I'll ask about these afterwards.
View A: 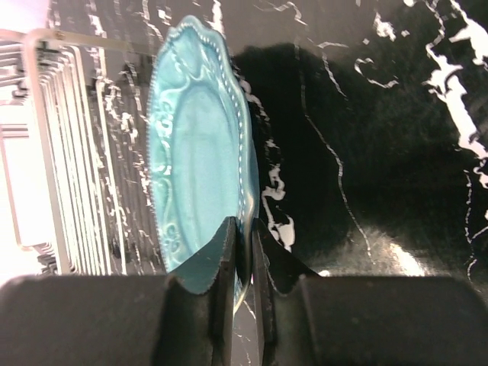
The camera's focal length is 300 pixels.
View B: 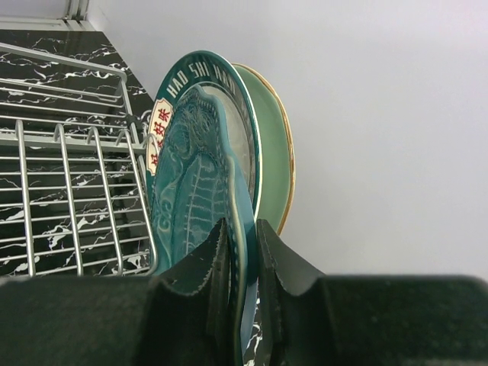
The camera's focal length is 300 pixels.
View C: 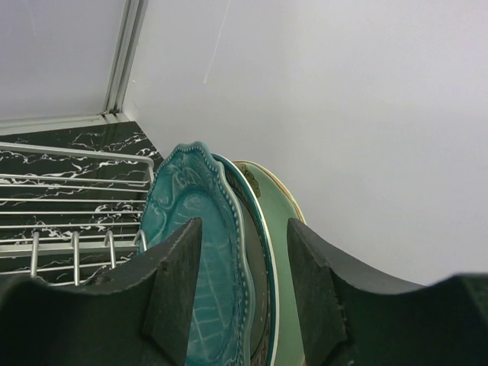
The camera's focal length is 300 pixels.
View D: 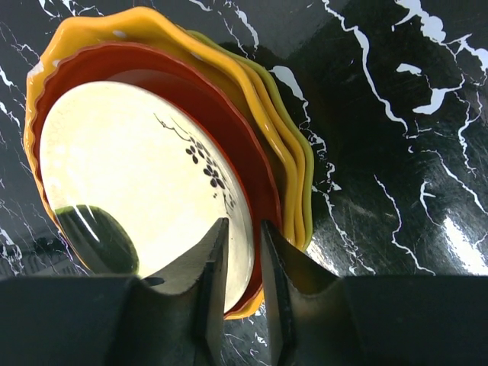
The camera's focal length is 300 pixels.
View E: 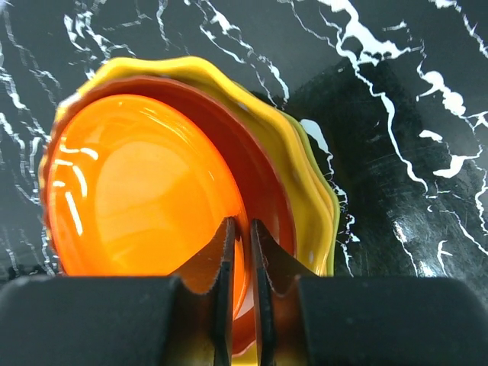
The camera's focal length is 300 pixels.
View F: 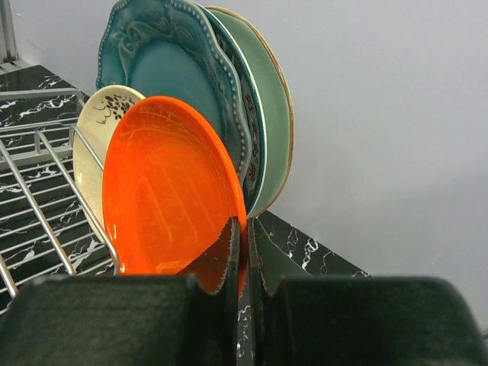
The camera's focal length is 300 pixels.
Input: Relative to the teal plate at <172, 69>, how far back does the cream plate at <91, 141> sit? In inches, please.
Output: 2.0 in
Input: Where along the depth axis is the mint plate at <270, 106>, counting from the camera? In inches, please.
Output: 8.3 in
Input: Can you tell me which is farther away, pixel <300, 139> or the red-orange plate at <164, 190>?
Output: pixel <300, 139>
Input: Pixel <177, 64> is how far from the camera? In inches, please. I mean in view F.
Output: 8.9 in
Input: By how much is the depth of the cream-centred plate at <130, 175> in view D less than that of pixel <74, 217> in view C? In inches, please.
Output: 12.8 in
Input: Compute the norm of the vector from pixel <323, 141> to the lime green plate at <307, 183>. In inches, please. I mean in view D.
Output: 1.4 in
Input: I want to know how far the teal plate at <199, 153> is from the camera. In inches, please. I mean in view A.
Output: 8.6 in
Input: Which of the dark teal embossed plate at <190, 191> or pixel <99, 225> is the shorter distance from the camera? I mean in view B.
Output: the dark teal embossed plate at <190, 191>
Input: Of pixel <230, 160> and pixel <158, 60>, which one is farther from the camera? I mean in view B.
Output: pixel <158, 60>
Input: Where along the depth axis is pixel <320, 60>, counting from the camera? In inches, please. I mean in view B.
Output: 16.9 in
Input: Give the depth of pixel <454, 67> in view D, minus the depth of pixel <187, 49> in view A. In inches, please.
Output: -1.8 in
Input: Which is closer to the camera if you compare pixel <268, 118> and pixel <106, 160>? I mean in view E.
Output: pixel <268, 118>
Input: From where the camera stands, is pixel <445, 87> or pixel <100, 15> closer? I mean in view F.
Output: pixel <445, 87>
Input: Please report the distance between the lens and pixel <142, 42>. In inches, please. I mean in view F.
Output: 9.6 in
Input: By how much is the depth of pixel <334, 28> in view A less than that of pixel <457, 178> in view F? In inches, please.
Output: 12.1 in
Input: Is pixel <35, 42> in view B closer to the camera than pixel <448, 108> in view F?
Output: no
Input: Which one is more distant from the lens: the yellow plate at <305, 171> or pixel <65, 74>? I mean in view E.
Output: pixel <65, 74>
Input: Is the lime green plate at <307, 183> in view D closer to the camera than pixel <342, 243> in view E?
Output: yes
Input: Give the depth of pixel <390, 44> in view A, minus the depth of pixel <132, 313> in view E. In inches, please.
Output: 4.1 in
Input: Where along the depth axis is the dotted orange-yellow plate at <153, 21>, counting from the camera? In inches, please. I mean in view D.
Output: 5.3 in
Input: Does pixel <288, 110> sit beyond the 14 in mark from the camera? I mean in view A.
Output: no
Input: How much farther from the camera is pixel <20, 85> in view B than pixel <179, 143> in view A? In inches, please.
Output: 10.7 in
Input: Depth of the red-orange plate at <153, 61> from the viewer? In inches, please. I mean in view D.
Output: 5.6 in
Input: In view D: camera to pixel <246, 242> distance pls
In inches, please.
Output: 5.8 in
